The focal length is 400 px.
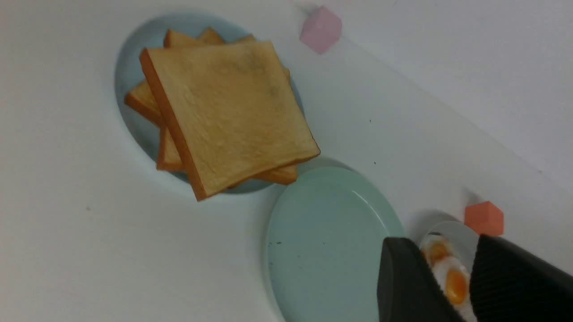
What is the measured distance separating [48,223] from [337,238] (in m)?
0.257

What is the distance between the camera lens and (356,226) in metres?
0.434

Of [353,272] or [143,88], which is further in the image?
[353,272]

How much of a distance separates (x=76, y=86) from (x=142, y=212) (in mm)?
107

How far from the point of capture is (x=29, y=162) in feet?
0.887

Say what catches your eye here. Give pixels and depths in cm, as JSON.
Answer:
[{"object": "empty plate", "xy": [322, 250], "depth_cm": 39.5}]

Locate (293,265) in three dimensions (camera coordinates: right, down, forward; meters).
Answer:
(0.005, 0.091, 0.368)

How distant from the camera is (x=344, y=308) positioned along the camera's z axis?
389 millimetres

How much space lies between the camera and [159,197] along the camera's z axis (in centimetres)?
31.5

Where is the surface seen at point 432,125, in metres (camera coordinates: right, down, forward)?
(0.216, -0.060, 0.609)

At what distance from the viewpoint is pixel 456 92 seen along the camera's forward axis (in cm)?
61.7

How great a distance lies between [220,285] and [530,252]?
22.33 inches

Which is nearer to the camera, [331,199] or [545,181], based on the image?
[331,199]

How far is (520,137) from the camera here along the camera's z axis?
0.701m

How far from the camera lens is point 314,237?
1.296ft

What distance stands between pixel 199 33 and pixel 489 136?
54.5 cm

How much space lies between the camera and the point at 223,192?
351 mm

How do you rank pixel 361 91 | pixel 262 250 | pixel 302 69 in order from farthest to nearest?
pixel 361 91 > pixel 302 69 > pixel 262 250
